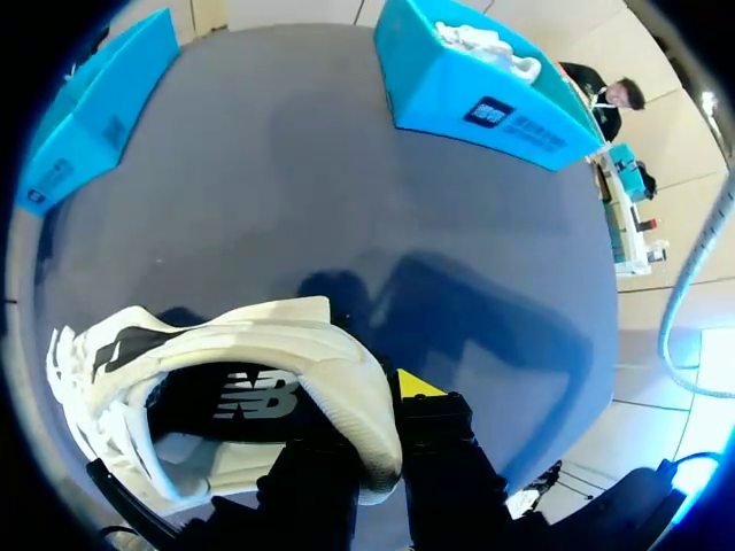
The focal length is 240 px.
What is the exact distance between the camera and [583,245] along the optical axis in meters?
0.39

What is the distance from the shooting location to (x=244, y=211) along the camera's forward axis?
8.14 inches

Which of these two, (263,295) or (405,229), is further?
(405,229)

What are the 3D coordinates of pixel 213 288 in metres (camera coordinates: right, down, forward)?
(-0.164, 0.006, 0.192)

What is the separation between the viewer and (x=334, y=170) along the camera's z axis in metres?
0.24

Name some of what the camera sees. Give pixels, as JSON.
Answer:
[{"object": "sneaker", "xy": [230, 380]}]

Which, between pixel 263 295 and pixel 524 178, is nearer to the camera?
pixel 263 295

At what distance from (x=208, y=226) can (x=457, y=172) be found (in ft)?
1.00

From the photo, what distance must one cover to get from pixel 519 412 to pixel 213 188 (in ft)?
1.65

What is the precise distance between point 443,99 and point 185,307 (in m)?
0.35

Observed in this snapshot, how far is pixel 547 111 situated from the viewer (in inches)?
8.04

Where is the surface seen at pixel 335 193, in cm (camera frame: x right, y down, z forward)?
(-4.9, -9.3, 23.7)

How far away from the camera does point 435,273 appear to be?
0.26m

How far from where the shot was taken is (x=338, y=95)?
24.8 cm

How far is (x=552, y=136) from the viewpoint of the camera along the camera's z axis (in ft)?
0.84

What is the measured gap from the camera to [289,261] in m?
0.22

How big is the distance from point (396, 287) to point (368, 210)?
86 mm

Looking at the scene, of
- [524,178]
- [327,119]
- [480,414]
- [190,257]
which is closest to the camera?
[190,257]
